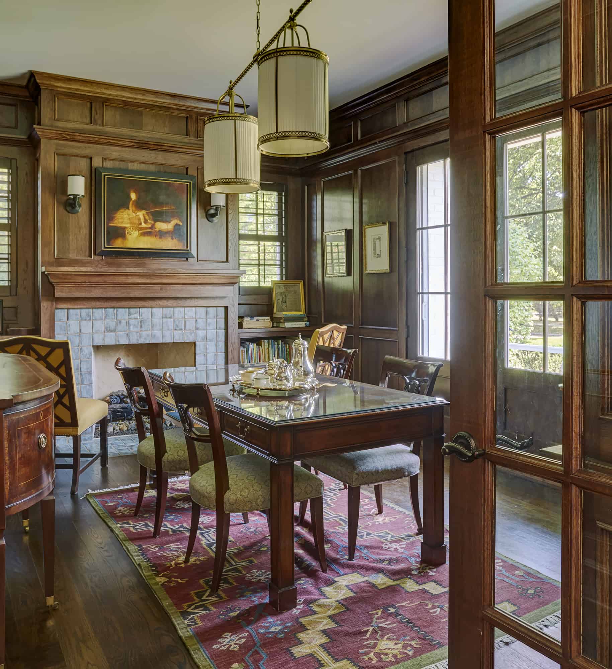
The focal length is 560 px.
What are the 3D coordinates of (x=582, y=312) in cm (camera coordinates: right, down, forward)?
(42, -3, 85)

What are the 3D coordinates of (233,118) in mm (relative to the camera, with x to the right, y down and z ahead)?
(-414, -1235, 3219)

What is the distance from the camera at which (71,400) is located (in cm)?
353

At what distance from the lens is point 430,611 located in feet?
7.18

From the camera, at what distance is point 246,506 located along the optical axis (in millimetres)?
2295

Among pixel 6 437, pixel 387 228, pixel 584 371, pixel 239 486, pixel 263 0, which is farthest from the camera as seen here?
pixel 387 228

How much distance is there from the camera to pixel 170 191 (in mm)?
5398

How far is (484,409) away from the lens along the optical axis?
3.48 feet

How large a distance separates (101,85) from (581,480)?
17.4 ft

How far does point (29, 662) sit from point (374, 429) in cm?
150

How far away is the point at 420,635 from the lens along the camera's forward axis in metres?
2.03

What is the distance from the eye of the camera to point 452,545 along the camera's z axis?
116 cm

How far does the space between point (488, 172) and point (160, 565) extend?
7.59 feet

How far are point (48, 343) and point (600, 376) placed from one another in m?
3.32

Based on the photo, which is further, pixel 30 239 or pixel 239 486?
pixel 30 239

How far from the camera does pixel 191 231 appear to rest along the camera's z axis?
5.53 m

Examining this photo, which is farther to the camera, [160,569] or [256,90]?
[256,90]

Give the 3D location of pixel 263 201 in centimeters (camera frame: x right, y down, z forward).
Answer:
(-47, -147, 621)

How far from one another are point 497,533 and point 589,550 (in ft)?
0.70

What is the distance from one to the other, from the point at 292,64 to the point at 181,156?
10.4 ft

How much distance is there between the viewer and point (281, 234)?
633cm

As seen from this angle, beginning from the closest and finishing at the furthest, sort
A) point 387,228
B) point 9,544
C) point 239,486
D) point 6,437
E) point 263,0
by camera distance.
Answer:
point 6,437 < point 239,486 < point 9,544 < point 263,0 < point 387,228

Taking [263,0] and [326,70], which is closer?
[326,70]
